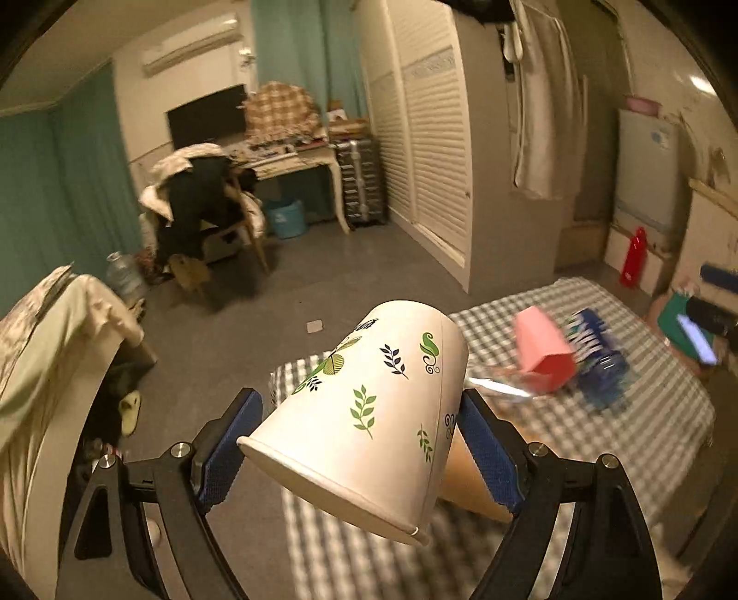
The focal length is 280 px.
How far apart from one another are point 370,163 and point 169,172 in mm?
1408

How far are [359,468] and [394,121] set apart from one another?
2.062 meters

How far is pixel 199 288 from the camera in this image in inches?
61.87

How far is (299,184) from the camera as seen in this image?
7.214ft

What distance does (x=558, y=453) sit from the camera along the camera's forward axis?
0.213 meters

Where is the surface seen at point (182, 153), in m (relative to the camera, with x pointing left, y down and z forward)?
(0.868, -0.802, 1.036)

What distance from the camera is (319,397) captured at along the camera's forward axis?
0.263ft

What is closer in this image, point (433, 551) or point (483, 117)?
point (433, 551)

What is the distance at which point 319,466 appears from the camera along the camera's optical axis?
61 mm

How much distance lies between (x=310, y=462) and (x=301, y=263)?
1870 mm

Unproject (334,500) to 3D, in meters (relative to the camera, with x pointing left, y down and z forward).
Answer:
(0.006, 0.049, 0.064)

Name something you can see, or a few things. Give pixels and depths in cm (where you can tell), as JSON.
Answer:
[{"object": "cup", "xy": [369, 416], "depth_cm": 7.3}, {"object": "bench", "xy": [600, 416]}]

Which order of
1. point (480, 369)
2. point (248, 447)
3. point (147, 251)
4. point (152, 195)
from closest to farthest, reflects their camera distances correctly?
point (248, 447) → point (480, 369) → point (152, 195) → point (147, 251)

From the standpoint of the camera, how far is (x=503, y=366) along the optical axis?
1.044 ft

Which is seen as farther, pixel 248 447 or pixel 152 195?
pixel 152 195

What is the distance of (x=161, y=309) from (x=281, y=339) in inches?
45.72

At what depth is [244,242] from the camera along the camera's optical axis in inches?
84.28

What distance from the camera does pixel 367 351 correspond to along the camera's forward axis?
0.312 ft
